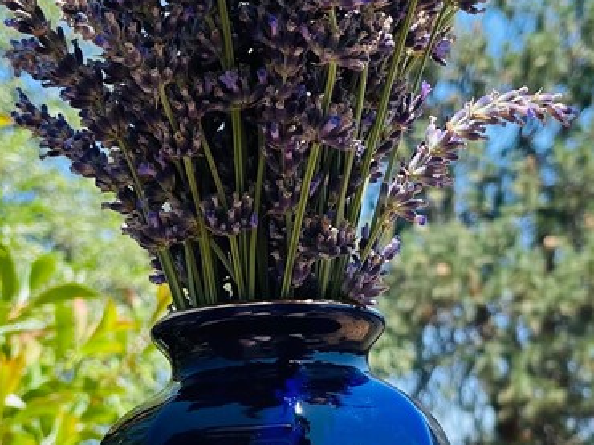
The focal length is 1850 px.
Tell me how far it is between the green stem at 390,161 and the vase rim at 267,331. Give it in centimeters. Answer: ~6.4 cm
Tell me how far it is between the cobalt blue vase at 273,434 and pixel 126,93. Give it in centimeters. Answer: ~9.9 cm
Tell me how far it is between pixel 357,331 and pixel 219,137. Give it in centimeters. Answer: ~6.5 cm
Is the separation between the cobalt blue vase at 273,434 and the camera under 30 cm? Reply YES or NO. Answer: NO.
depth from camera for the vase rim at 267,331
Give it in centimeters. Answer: Estimated at 47.9 cm.
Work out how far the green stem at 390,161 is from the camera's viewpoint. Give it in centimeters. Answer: 51.3 cm.
